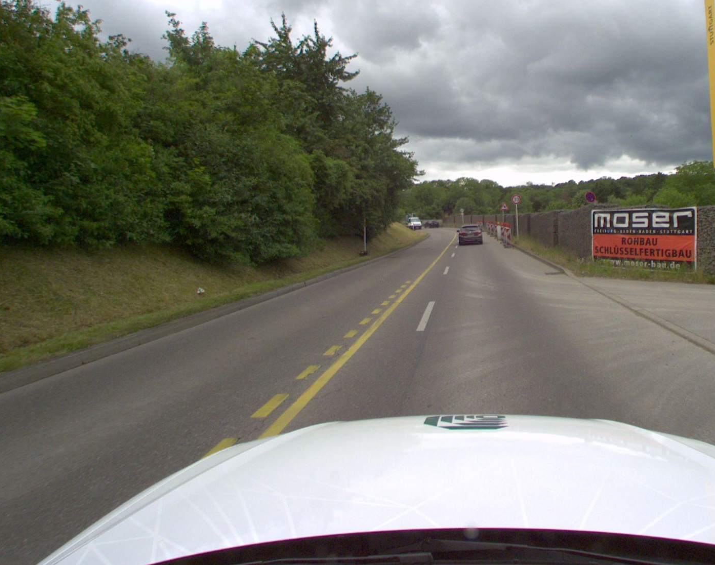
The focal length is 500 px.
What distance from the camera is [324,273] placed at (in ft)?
55.8

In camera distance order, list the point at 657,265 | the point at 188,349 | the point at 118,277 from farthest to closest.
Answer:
the point at 657,265 → the point at 118,277 → the point at 188,349

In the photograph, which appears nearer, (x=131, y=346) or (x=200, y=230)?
(x=131, y=346)

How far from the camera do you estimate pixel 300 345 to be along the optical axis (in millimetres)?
7043

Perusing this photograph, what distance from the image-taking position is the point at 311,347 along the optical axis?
691 cm

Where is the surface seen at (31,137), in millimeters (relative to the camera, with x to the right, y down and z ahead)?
(-4958, -2297, 8790)

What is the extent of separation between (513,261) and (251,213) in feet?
33.5

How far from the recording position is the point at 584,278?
12.5m

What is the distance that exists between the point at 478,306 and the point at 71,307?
683 centimetres

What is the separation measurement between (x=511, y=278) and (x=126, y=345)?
9.69 metres

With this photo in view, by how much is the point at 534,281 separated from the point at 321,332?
23.5 feet

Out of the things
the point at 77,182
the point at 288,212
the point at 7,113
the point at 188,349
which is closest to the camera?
the point at 188,349

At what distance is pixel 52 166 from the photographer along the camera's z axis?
9.89 m

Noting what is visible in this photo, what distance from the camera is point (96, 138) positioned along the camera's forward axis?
33.8 ft

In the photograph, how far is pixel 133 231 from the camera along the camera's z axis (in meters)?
11.9

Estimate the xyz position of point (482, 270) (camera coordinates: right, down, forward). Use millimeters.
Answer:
(4314, -370, 16503)

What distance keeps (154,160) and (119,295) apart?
375cm

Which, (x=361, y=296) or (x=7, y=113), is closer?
(x=7, y=113)

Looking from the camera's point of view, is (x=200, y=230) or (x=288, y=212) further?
(x=288, y=212)

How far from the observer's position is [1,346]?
759 cm

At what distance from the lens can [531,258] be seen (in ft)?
67.9

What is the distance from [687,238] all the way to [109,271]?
1339cm

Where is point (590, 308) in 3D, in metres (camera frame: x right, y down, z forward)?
(4.23, 0.50, 8.48)
